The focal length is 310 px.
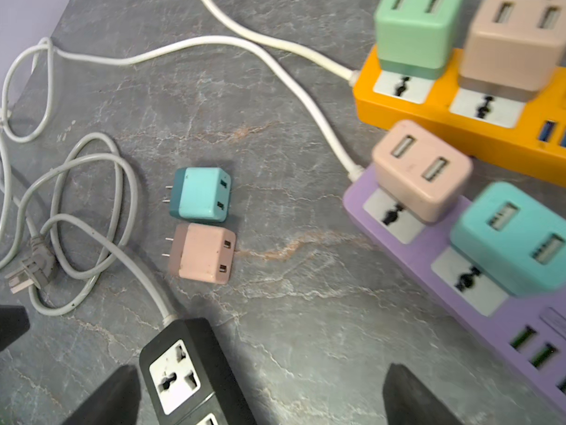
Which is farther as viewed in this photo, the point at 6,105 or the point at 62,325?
the point at 6,105

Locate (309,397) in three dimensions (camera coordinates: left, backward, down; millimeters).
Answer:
(-17, -216, 115)

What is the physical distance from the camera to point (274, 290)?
24.3cm

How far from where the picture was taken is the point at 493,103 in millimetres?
193

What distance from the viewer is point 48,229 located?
339 millimetres

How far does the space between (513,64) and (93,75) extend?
45.0 cm

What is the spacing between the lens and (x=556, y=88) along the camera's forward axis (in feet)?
0.60

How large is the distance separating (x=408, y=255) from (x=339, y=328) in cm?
6.9

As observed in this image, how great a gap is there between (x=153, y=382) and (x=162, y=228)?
0.12 metres

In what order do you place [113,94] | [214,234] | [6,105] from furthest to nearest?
[6,105] > [113,94] > [214,234]

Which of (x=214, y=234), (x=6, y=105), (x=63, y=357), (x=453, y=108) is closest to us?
(x=453, y=108)

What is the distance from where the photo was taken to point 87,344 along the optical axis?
0.962 feet

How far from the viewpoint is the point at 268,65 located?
0.29m

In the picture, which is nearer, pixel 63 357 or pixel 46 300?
pixel 63 357

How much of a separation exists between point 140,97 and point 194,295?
23.0 cm

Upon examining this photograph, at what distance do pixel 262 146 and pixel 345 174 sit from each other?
0.259ft

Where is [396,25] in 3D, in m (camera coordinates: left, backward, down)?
(-0.063, -0.179, -0.098)

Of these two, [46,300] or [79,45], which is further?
[79,45]

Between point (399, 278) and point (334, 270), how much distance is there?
4.3 cm

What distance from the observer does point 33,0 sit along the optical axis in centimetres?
47.4

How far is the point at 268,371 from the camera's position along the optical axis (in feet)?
0.75

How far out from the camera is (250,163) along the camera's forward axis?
0.913 feet

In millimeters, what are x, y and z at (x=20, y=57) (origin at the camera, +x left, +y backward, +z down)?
(421, -468, -233)
